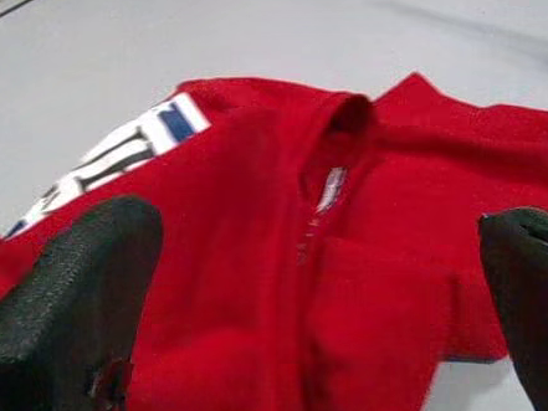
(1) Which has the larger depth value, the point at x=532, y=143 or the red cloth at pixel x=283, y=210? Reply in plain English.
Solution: Of the point at x=532, y=143 and the red cloth at pixel x=283, y=210, the one with the larger depth is the point at x=532, y=143.
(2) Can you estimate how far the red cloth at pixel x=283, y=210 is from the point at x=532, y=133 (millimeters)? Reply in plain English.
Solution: The vector from the point at x=532, y=133 to the red cloth at pixel x=283, y=210 has a length of 186 millimeters.
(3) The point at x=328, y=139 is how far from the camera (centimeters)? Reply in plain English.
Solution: From where the picture was taken, the point at x=328, y=139 is about 31.0 centimeters away.
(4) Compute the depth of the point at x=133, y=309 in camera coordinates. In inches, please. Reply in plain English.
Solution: The point at x=133, y=309 lies at roughly 3.3 inches from the camera.
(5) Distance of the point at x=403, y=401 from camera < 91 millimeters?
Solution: no
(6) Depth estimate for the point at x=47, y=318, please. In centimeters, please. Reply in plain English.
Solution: Seen from the camera, the point at x=47, y=318 lies at a depth of 6.0 centimeters.
